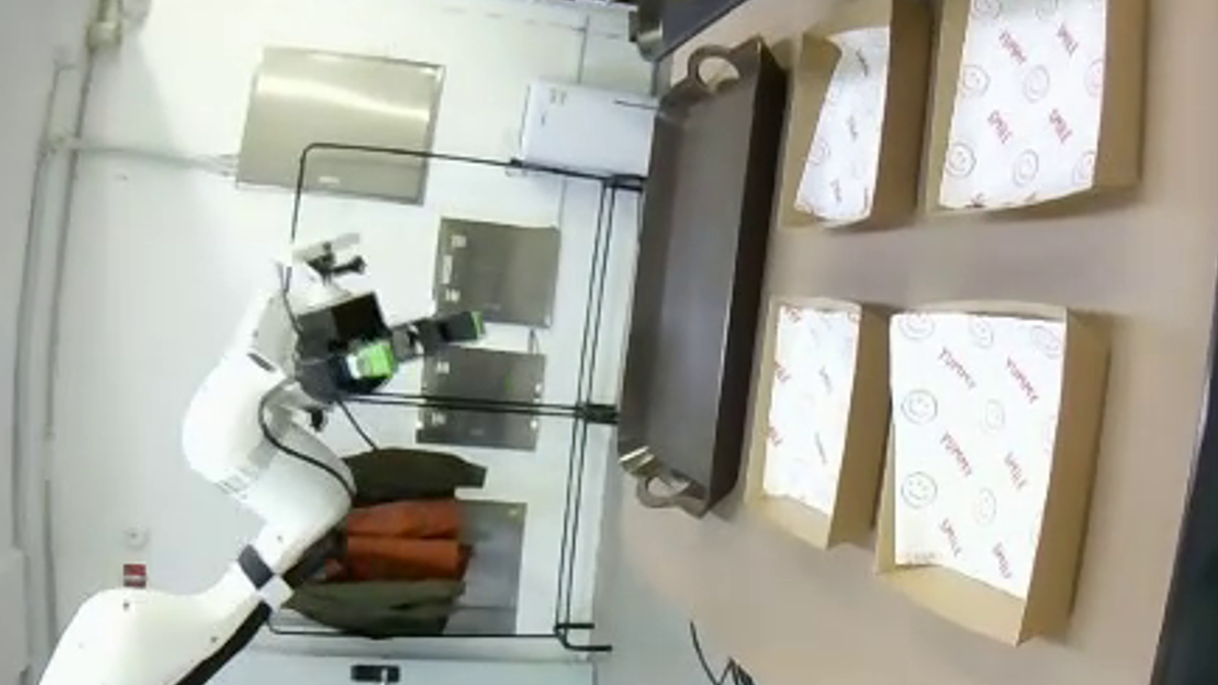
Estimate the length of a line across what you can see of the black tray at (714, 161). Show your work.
Real span ≈ 41.3 cm
Edge pixels: (672, 507), (726, 53)
Span in the image = √((726 - 672)² + (507 - 53)²) = 457 px
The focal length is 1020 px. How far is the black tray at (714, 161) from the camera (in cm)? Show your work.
Depth = focal length × real span / span in the image = 1020 × 41.3 / 457 = 92.2 cm
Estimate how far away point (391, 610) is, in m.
3.999
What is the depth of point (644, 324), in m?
1.032
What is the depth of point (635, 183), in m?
4.276
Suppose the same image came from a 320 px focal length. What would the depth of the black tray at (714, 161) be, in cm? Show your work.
Depth = focal length × real span / span in the image = 320 × 41.3 / 457 = 28.9 cm
